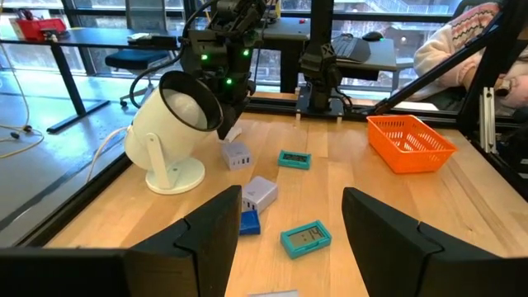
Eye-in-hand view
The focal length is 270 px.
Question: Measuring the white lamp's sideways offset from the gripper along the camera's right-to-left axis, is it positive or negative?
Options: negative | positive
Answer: positive

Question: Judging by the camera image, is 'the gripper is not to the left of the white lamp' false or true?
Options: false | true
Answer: true

